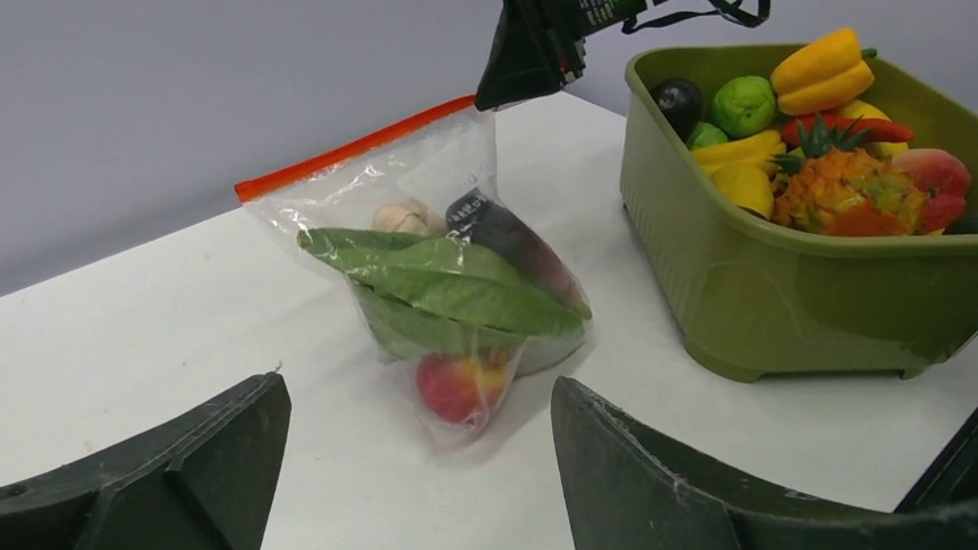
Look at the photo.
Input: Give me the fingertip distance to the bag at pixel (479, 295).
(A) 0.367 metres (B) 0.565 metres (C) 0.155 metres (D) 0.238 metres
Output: D
